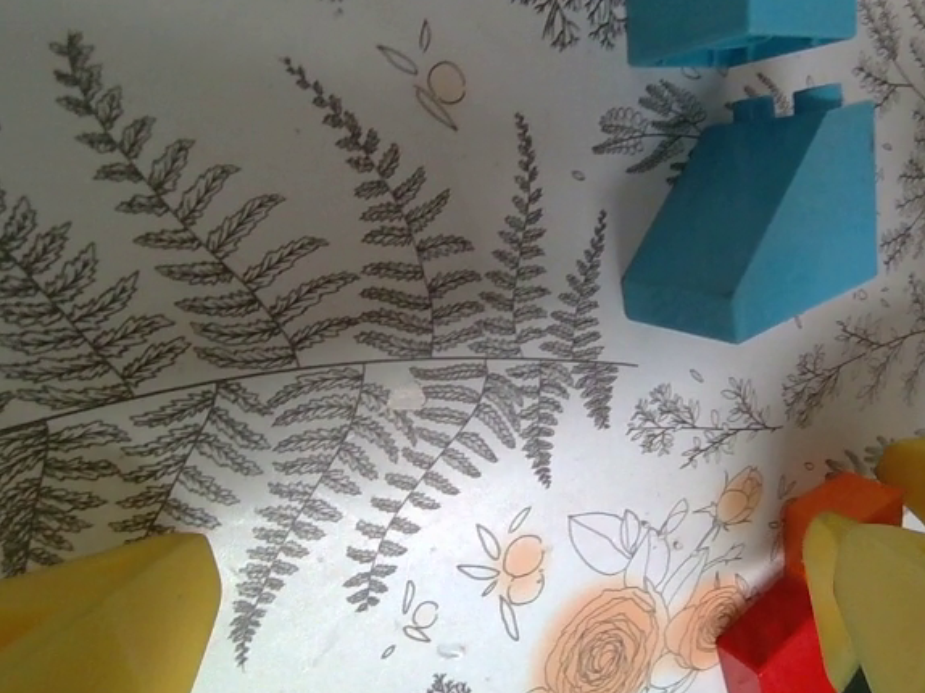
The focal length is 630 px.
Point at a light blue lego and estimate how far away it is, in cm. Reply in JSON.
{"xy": [761, 234], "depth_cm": 11.9}
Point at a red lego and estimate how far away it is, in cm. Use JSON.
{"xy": [772, 664], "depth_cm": 17.4}
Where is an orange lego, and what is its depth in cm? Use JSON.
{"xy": [866, 500], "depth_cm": 18.7}
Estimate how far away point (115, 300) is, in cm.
9.2
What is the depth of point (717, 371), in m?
0.16
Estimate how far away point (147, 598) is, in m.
0.08
